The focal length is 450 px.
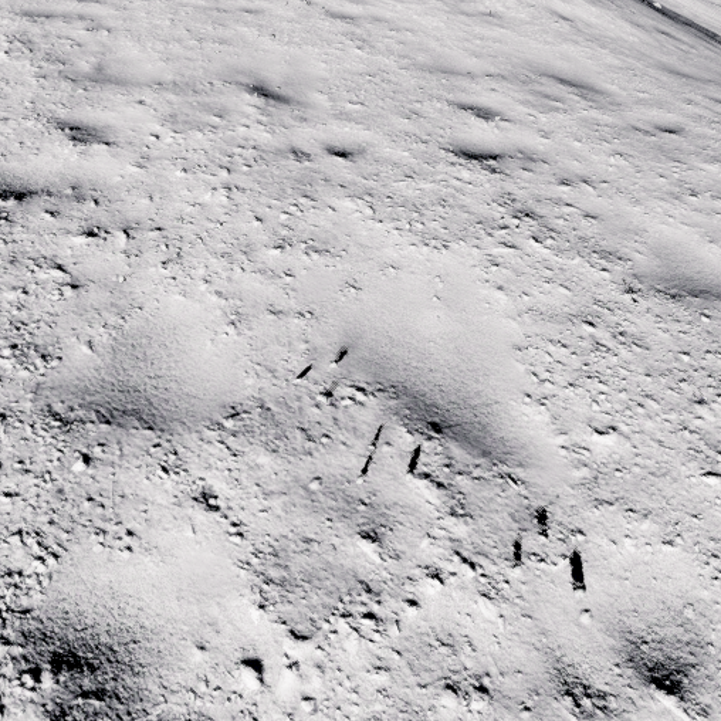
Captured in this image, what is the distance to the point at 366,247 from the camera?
3.40 metres

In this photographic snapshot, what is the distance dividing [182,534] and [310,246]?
214 cm

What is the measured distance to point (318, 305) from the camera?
2961mm

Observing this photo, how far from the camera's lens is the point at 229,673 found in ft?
5.59

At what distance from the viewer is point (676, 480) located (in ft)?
8.41

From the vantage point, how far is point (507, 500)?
234 cm

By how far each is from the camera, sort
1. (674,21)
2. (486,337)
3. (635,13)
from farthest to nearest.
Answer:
(674,21)
(635,13)
(486,337)

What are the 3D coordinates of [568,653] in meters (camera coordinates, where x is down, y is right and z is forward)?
(1.22, 0.86, 1.96)

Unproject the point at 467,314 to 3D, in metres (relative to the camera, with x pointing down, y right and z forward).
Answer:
(-0.31, 0.71, 3.12)

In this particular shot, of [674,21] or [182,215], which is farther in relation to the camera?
[674,21]

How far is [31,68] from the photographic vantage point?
452cm

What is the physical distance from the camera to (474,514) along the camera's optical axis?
2261mm

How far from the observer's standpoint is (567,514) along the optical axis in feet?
7.68

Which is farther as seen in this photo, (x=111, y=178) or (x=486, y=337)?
(x=111, y=178)

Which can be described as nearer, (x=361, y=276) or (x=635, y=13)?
(x=361, y=276)

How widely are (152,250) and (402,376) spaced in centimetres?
191

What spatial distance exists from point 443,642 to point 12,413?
7.53 ft

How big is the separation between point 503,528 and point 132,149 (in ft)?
13.3

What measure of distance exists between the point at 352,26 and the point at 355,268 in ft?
17.8

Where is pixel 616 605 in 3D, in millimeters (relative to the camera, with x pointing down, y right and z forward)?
(1094, 1136, 2108)

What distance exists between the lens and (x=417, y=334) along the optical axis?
9.65 feet

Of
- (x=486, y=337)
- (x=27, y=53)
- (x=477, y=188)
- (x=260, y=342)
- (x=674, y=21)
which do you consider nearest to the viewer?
(x=260, y=342)

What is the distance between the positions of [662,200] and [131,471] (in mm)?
5026
